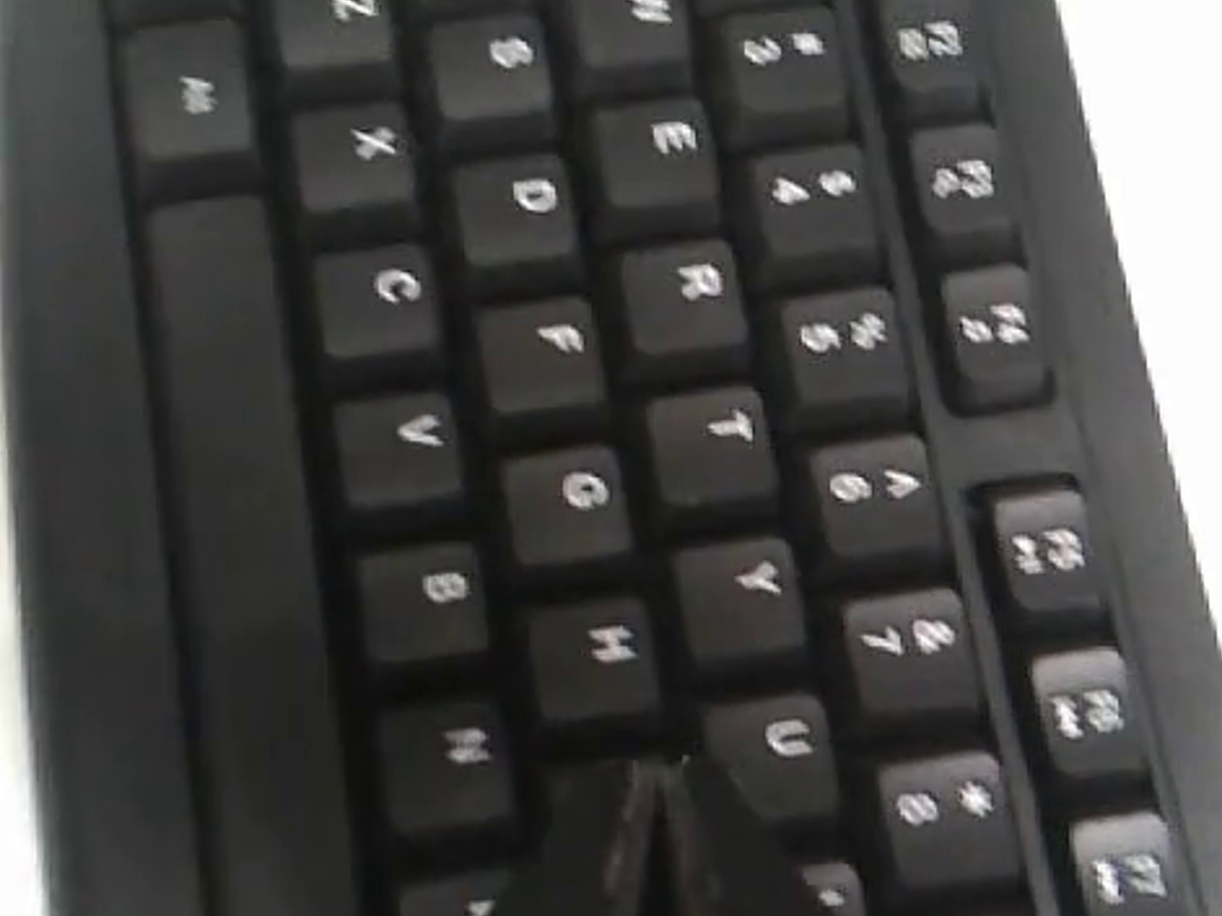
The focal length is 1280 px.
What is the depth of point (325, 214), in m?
0.160
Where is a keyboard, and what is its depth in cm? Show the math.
Pixel: (533, 382)
Edges: (27, 614), (1205, 614)
Size in pixels = 1205 - 27 = 1178 px
True size: about 14.4 cm
Depth = focal length * true size / size in pixels = 1280 * 14.4 / 1178 = 15.6 cm
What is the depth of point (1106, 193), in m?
0.167
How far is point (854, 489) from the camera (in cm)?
15.5
